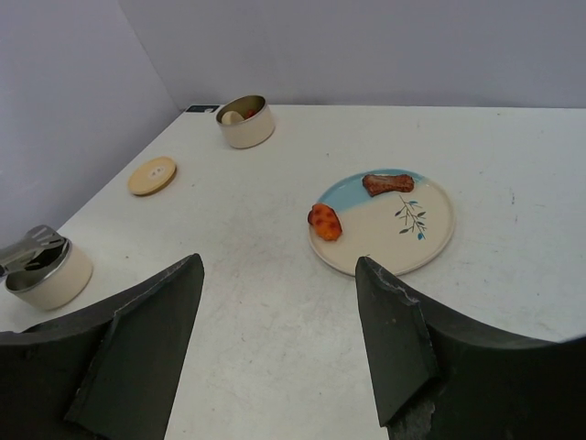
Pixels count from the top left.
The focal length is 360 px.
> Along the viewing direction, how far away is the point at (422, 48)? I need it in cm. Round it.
Somewhere near 63 cm.
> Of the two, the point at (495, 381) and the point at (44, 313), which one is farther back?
It's the point at (44, 313).
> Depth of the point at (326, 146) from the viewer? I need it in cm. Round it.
Estimated at 69 cm.
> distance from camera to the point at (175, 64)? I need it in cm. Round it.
It's 93 cm away.
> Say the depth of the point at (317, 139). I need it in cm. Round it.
72 cm, roughly.
